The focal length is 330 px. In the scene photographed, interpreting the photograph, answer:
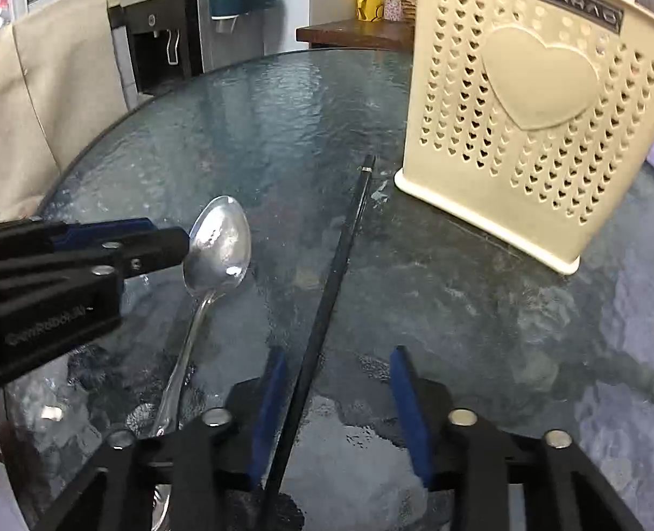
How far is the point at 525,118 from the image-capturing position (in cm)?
12.6

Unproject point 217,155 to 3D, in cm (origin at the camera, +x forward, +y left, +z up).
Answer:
(24.0, 8.6, 8.6)

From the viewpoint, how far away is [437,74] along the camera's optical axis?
14.4 centimetres

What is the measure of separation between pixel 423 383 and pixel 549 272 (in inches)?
5.09

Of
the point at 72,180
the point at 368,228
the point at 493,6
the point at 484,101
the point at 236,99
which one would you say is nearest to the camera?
the point at 493,6

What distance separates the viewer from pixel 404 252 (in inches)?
6.82

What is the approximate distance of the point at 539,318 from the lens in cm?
14.4

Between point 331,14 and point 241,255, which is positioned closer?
point 241,255

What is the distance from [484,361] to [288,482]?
3.78 inches

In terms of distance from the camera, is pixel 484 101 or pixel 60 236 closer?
pixel 60 236

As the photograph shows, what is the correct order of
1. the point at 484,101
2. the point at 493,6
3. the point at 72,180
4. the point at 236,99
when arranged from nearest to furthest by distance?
the point at 493,6 < the point at 484,101 < the point at 72,180 < the point at 236,99

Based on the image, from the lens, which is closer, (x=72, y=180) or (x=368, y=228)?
(x=368, y=228)

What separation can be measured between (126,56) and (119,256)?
1.05 meters

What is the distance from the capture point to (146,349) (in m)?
0.13

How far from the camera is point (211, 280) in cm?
14.7

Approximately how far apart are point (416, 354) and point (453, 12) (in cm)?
15.9

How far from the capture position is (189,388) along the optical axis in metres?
0.12

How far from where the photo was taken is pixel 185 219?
0.19 meters

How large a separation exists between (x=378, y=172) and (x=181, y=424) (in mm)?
193

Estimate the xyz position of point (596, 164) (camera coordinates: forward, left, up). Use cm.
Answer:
(11.4, -12.9, 4.9)

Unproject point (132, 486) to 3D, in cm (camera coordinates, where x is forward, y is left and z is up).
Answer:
(5.0, 4.3, -4.7)

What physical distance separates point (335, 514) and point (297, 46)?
0.99 meters

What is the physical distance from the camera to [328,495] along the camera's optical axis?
0.10 m
